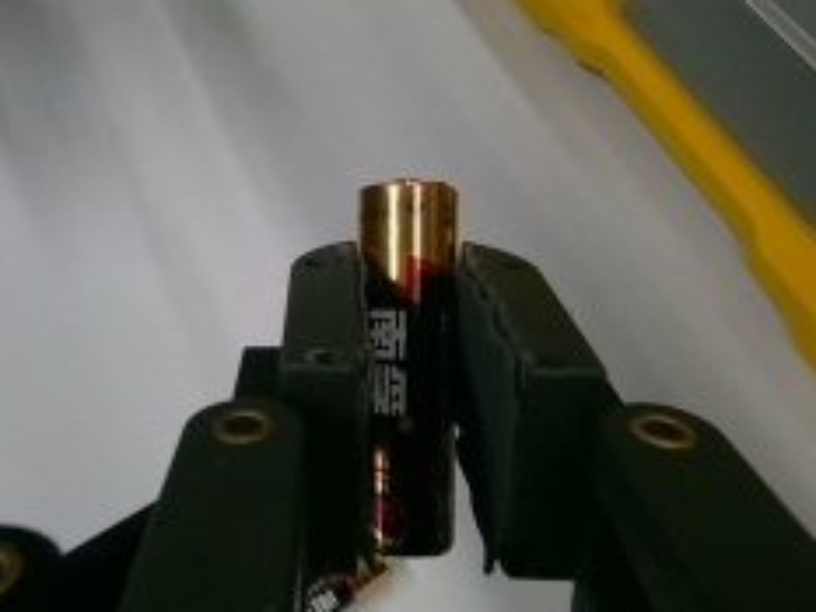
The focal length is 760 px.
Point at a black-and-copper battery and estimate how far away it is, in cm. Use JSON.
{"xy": [408, 208], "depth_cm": 9.6}
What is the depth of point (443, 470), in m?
0.095
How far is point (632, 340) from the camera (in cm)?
23.9
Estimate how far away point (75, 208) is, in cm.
29.6
